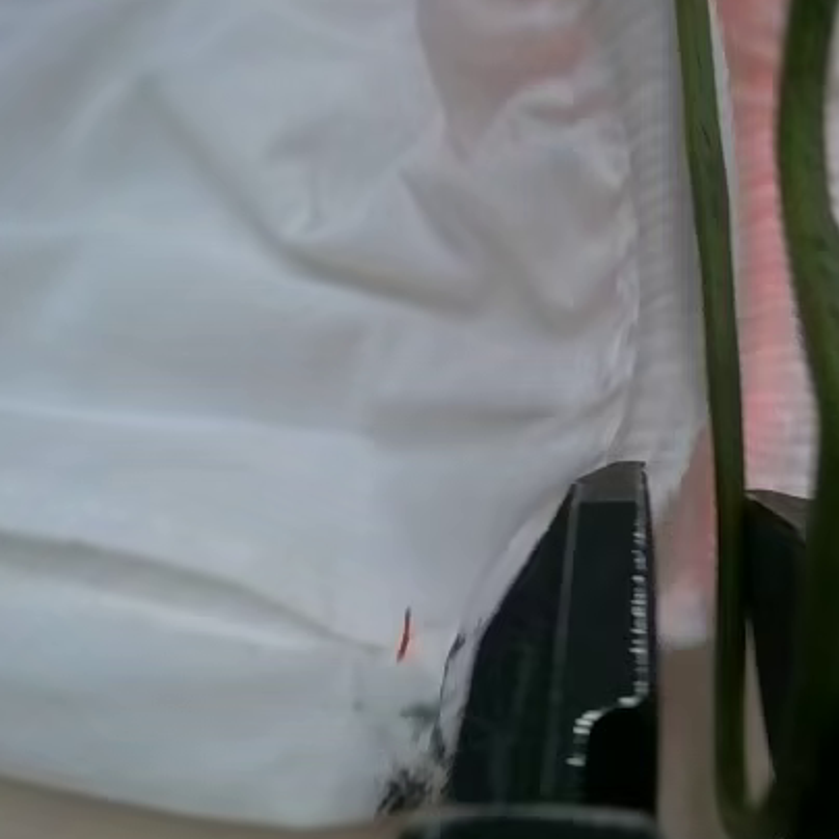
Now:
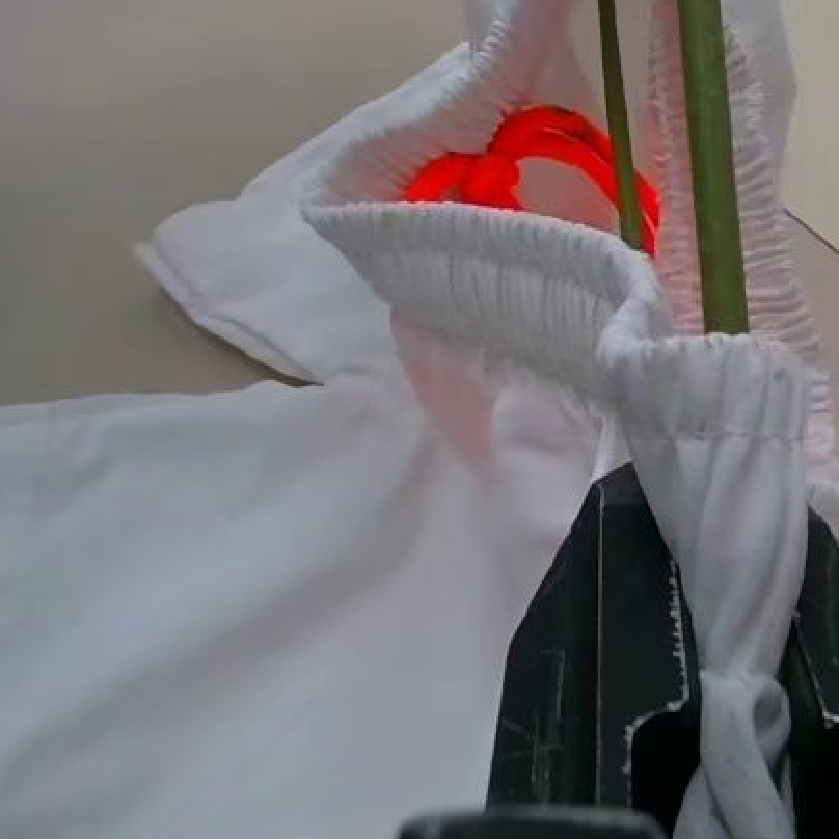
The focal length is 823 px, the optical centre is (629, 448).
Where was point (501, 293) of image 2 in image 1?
moved
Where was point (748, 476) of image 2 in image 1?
moved
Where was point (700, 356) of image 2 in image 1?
moved
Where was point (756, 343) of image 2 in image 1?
moved
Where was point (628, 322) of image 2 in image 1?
moved
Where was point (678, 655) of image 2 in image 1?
on the gripper
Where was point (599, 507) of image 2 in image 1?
on the gripper
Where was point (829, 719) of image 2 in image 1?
on the gripper
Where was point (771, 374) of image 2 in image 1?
moved
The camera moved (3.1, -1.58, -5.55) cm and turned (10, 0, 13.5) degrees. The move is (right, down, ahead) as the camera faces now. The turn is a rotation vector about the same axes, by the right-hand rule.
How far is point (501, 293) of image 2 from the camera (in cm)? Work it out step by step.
In image 1: it moved, so can't triangulate
Estimated depth: about 10.9 cm
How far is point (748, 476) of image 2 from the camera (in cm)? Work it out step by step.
In image 1: it moved, so can't triangulate
Estimated depth: about 6.4 cm
